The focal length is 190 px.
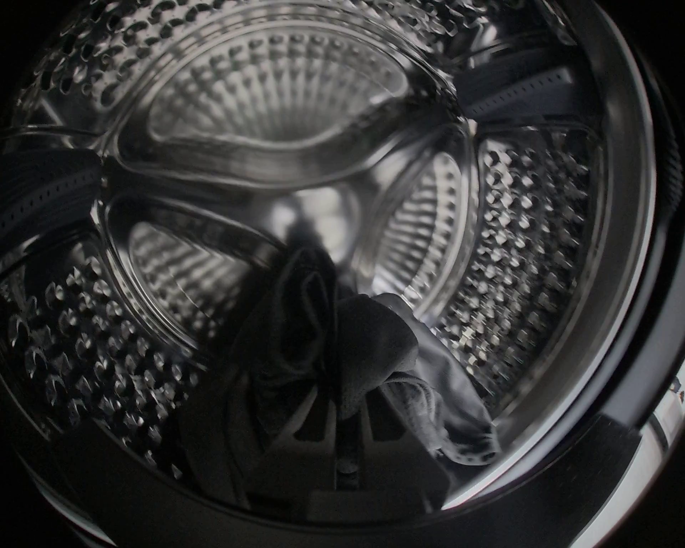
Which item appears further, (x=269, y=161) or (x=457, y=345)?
(x=457, y=345)

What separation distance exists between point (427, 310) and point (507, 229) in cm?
18.9

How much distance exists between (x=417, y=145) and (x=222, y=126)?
0.206 meters

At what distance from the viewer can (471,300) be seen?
0.846 feet

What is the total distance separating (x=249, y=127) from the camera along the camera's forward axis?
128 mm

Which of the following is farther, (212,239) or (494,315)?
(494,315)

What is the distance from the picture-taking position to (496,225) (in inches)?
8.68

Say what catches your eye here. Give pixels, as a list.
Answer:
- drum (286, 92)

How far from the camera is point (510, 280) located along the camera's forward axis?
0.202 metres

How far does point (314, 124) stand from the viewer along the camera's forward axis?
141 mm

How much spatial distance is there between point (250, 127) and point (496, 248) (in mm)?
340

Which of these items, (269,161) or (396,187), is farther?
(396,187)

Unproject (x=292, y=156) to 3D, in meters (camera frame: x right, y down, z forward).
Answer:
(-0.042, -0.102, 0.143)

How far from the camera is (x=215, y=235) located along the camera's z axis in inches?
6.14

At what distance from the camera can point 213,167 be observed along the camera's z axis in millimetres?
130

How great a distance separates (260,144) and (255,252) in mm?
99

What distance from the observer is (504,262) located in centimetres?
21.3

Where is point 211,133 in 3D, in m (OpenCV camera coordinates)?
(-0.117, -0.126, 0.121)
